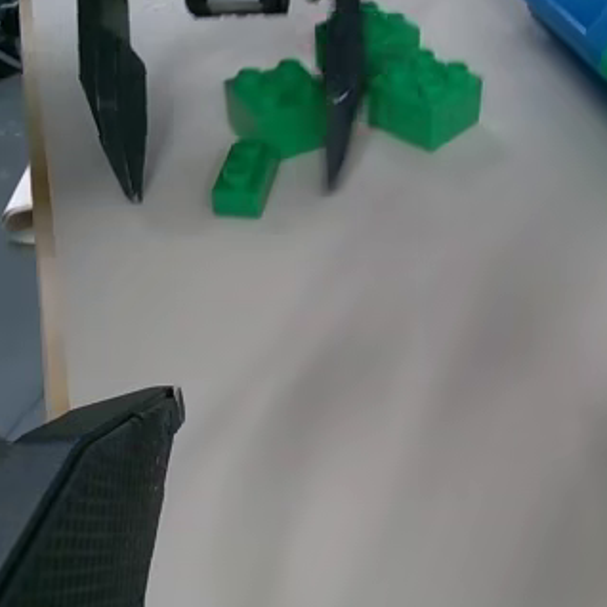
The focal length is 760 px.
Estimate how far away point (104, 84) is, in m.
0.239
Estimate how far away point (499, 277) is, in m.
0.227
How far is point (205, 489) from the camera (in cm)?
17.4
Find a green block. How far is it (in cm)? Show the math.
Position in the image: (275, 105)
Edge pixels: (231, 122), (324, 99)
Size in the image = sqrt((324 - 231)^2 + (122 - 99)^2) = 96 px
Actual size: about 3.5 cm
Distance from the camera = focal length * actual size / size in the image = 760 * 3.5 / 96 = 27.7 cm
